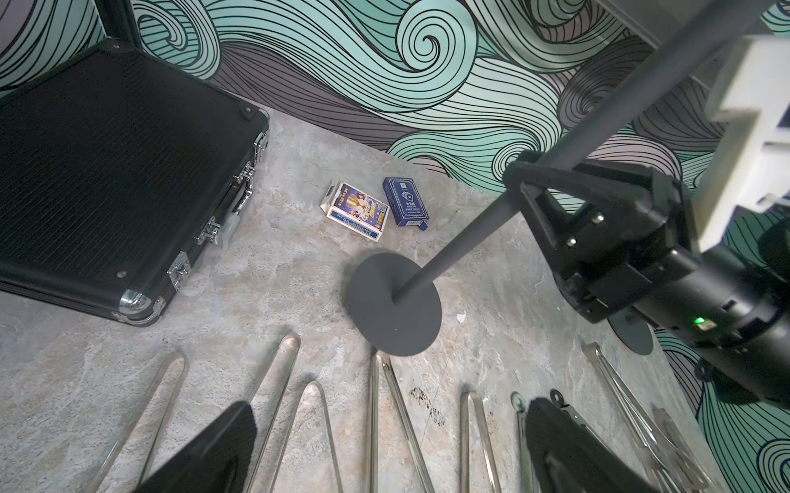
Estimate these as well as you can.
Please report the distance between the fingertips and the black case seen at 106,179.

36.7 centimeters

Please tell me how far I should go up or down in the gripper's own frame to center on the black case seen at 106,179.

2.2 centimeters up

